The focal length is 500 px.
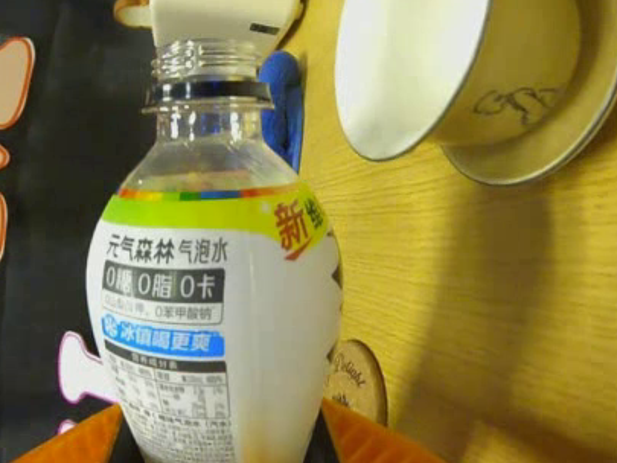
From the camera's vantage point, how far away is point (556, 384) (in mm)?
111

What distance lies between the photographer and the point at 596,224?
0.107 m

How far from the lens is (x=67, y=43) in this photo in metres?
0.578

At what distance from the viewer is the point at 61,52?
0.577 metres

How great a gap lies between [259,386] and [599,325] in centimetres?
8.1

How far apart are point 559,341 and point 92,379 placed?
607 mm

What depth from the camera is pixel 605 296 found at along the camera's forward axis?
101mm

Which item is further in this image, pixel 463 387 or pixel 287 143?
pixel 287 143

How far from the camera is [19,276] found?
22.19 inches

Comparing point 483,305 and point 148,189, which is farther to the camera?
point 483,305

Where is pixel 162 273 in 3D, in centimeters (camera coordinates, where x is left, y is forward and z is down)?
(2.4, 7.8, 0.8)

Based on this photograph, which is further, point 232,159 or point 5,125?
point 5,125

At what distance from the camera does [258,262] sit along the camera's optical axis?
0.080 m

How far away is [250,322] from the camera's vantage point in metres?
0.080

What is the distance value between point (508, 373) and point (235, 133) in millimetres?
108

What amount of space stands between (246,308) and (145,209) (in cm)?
2.7

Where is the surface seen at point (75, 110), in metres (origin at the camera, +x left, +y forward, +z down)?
(0.317, 0.595, -0.189)
